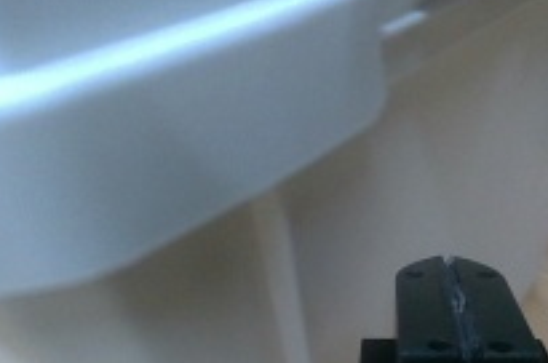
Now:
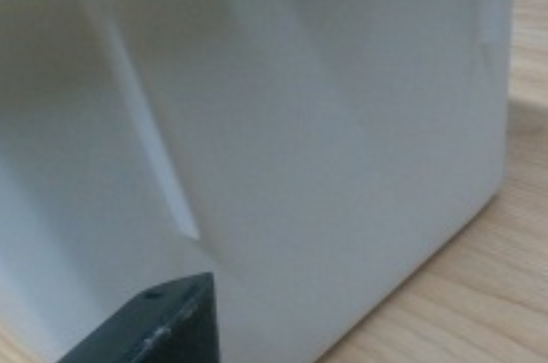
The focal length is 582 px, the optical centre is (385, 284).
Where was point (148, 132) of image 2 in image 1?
moved
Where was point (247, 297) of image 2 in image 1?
out of view
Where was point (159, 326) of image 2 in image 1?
on the gripper
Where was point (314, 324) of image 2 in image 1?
out of view
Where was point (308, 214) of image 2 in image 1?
out of view
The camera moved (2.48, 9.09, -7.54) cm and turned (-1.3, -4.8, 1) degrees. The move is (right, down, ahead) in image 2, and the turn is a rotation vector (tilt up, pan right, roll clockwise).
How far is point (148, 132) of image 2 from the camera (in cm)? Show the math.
In image 1: it moved, so can't triangulate
Estimated depth ≈ 9.8 cm
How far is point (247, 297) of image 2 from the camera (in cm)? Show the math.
In image 1: out of view, so can't triangulate
Estimated depth ≈ 13.5 cm
